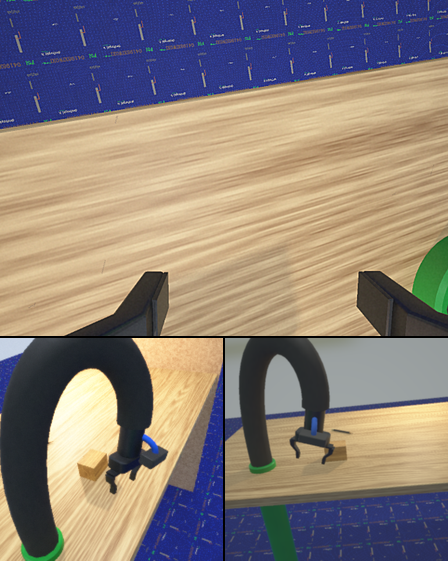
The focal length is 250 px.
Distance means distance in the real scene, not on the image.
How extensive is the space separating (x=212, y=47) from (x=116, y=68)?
403mm

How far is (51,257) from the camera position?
0.128 m

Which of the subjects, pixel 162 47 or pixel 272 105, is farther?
pixel 162 47

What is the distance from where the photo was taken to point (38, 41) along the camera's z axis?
35.01 inches

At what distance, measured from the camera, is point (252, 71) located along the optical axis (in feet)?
3.628

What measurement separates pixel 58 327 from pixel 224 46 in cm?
111.2

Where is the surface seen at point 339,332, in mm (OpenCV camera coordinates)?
(86, 123, 184)

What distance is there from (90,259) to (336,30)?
55.46 inches

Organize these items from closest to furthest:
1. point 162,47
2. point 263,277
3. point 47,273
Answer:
point 47,273 < point 263,277 < point 162,47

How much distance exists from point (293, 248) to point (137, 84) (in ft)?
3.260

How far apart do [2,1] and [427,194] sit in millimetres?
1278

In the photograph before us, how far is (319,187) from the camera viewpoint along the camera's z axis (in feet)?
0.540

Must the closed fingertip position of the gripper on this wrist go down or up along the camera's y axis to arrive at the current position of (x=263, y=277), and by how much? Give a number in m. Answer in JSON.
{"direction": "down", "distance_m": 0.028}

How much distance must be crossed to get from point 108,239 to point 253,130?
10.2 centimetres

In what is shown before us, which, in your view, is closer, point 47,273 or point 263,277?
point 47,273

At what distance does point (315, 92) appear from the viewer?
15.5 centimetres

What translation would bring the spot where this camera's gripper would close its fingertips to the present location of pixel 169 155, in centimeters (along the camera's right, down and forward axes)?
(-4.5, -5.1, 4.7)

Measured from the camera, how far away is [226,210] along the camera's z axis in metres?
0.150

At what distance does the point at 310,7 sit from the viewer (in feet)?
3.737

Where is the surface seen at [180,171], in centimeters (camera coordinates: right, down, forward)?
(-2.5, 0.2, 14.0)

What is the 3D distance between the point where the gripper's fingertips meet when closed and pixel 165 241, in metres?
0.071

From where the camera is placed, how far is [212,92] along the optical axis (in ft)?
3.512

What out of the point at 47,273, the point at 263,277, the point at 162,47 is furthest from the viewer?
the point at 162,47

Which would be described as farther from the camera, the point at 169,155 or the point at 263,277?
the point at 263,277

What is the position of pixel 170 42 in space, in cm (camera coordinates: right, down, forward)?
(-22.0, -51.0, 100.2)

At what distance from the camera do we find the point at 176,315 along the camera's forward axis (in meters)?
0.150

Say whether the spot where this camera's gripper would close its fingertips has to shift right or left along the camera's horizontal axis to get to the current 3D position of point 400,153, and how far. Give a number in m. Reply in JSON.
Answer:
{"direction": "right", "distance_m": 0.113}
